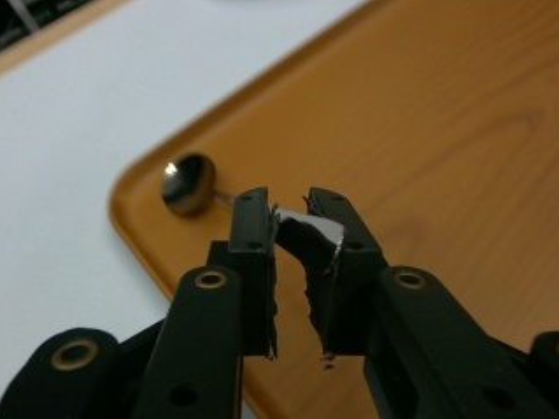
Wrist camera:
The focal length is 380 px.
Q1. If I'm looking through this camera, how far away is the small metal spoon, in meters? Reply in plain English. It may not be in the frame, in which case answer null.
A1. Around 0.200 m.

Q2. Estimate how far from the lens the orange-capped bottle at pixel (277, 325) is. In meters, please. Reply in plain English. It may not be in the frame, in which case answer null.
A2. null

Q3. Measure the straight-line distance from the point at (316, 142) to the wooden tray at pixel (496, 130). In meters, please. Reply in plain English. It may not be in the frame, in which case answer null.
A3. roughly 0.098 m

